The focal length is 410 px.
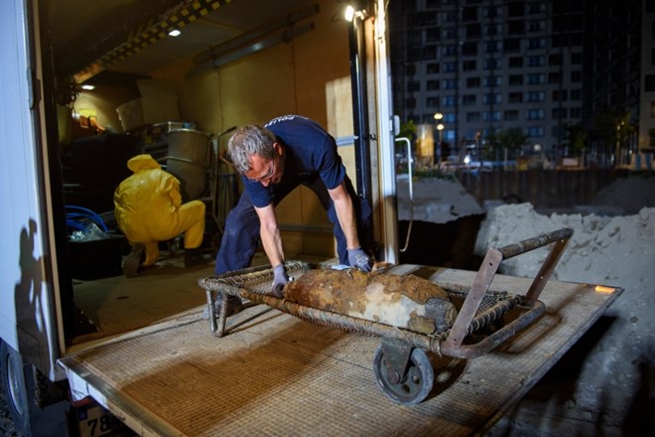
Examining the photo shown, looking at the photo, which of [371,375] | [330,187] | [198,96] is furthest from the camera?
[198,96]

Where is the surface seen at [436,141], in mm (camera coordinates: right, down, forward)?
(15064, -10661, 56188)

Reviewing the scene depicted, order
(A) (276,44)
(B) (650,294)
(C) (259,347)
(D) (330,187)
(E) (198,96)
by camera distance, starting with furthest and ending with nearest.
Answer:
1. (E) (198,96)
2. (A) (276,44)
3. (B) (650,294)
4. (D) (330,187)
5. (C) (259,347)

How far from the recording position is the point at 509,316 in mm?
2518

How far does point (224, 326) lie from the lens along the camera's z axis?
2.47 m

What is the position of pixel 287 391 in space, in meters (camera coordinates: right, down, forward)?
(-0.18, 0.75, 1.77)

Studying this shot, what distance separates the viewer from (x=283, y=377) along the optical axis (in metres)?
1.90

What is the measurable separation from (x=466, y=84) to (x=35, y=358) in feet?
246

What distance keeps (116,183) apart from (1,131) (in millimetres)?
4081

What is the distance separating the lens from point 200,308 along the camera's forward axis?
3100mm

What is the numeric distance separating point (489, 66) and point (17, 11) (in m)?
76.2

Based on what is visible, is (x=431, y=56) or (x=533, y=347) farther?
(x=431, y=56)

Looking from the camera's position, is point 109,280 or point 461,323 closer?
point 461,323

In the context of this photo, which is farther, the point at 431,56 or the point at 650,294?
the point at 431,56

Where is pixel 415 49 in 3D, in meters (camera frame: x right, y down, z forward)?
(15.09, -29.06, 69.62)

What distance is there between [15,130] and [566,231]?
10.1 feet

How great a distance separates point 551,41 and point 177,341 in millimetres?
79198

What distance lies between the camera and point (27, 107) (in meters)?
2.13

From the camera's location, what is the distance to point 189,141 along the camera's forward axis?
5973 mm

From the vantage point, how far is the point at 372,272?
210 centimetres

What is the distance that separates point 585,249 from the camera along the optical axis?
535 cm

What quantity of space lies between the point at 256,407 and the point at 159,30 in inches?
176

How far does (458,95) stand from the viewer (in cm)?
6819
